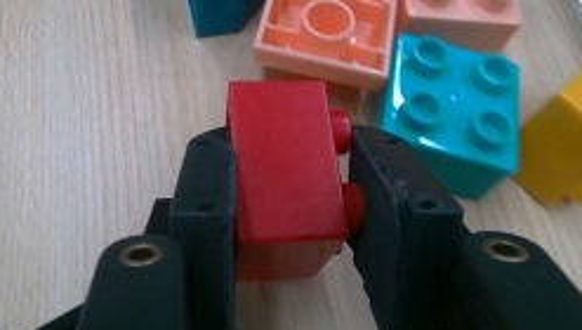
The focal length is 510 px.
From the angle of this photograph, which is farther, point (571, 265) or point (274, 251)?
point (571, 265)

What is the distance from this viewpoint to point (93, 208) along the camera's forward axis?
0.121 meters

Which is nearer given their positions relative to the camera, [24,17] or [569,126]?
[569,126]

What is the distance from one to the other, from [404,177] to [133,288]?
4.1 centimetres

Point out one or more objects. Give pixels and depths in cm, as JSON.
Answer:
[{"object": "red block", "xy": [286, 173], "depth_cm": 8.0}]

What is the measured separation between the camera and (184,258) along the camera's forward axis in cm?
6.9

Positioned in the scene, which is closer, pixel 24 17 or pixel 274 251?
pixel 274 251

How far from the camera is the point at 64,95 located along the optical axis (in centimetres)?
13.2

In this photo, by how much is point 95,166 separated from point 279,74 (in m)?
0.053

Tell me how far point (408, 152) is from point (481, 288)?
0.028 meters

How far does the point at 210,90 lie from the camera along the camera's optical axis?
5.48 inches

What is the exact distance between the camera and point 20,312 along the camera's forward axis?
4.30 inches

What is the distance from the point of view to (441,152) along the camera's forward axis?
0.390 feet

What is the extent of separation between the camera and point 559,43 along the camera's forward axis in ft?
0.533

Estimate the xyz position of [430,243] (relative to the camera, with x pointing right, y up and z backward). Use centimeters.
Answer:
(1.9, -1.1, -7.2)

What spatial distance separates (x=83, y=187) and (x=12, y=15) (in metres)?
0.060

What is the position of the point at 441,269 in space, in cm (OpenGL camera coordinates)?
(2.0, -1.4, -7.3)

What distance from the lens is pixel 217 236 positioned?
0.068 m
